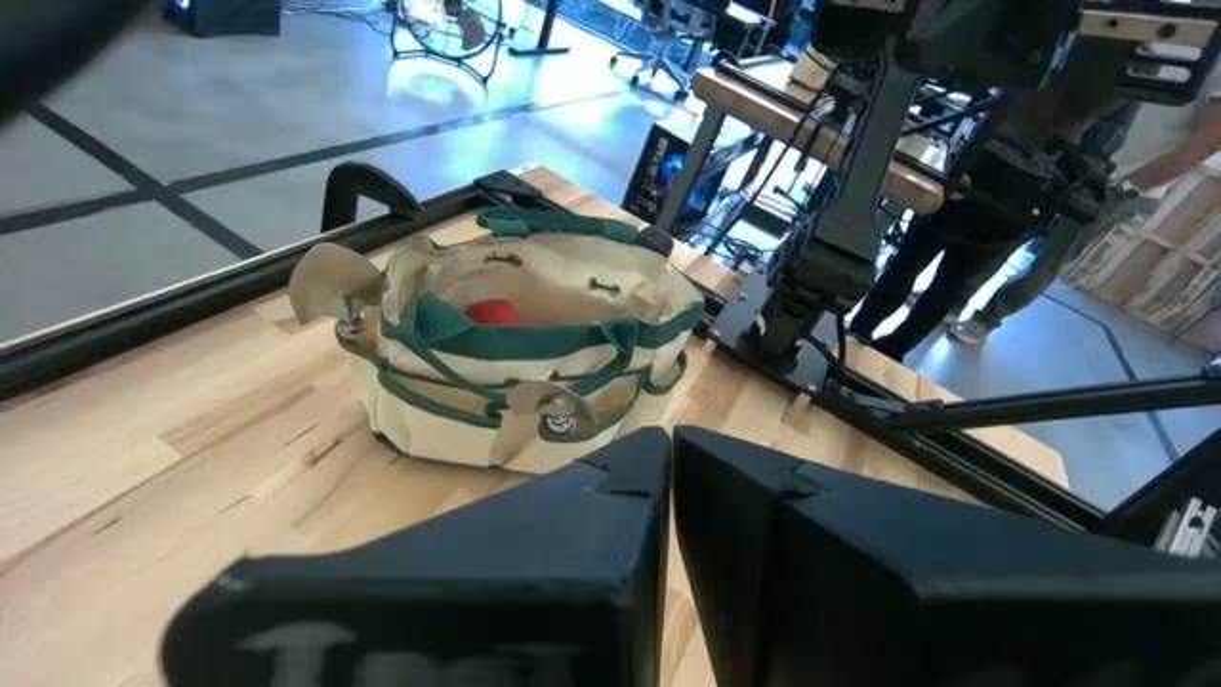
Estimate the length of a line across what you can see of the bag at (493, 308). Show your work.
Physical span ≈ 17.0 cm
Edge pixels: (473, 465), (507, 209)
Apparent span = √((507 - 473)² + (465 - 209)²) = 258 px
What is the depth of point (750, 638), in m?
0.062
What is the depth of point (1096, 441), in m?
2.797
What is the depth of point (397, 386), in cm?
34.6
